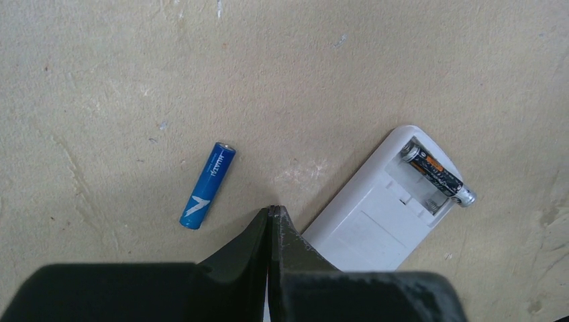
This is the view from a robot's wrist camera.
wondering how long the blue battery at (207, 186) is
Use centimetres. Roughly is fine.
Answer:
4 cm.
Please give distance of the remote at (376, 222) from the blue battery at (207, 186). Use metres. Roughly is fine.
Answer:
0.08 m.
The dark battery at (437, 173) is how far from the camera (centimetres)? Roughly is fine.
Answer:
14 cm.
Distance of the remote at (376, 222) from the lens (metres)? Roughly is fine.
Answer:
0.15 m.
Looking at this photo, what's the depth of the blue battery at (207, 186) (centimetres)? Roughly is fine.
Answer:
13 cm.
